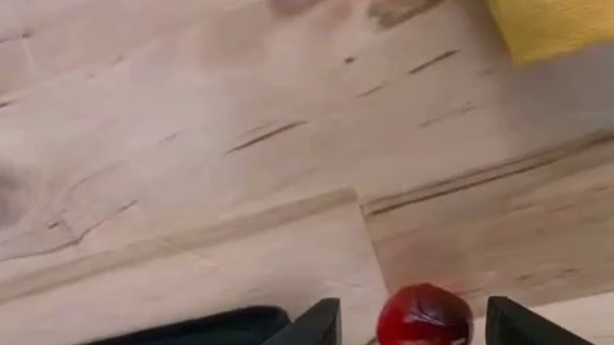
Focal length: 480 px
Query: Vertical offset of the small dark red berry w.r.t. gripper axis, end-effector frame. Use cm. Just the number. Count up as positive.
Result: -0.3
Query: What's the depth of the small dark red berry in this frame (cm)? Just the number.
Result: 11.0
